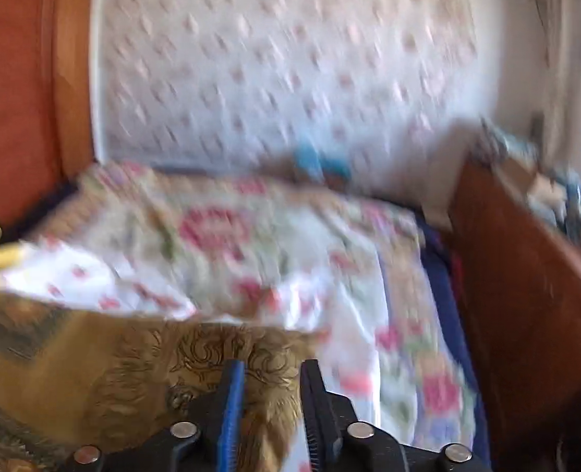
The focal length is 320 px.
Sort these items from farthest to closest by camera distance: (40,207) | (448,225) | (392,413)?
(448,225) → (40,207) → (392,413)

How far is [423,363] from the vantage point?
69.4 cm

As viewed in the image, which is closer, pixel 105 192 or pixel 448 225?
pixel 105 192

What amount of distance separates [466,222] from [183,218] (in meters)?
1.432

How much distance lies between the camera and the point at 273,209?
3.952 feet

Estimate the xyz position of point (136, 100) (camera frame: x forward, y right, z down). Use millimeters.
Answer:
(1754, -936, -891)

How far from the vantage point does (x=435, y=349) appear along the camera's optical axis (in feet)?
2.418

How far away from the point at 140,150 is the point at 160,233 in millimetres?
1231

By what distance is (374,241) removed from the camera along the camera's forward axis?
44.07 inches

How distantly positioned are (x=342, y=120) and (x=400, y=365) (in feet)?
4.680

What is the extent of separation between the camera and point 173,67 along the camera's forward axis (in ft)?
5.378

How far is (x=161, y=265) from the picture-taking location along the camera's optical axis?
85.9 centimetres

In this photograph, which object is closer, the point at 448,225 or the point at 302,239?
the point at 302,239

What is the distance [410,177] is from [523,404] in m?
1.375

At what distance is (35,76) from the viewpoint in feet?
2.608

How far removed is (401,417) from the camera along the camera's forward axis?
0.565m

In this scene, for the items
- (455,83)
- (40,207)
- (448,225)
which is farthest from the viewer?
(448,225)

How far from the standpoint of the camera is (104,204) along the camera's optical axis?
3.473 feet

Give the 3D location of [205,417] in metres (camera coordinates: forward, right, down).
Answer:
(0.075, -0.023, 0.048)

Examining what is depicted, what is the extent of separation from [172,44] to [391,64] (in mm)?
1218

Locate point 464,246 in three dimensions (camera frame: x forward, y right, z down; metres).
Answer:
(1.578, 0.942, 0.024)

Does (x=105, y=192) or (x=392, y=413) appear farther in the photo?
(x=105, y=192)

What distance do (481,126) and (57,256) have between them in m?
1.995
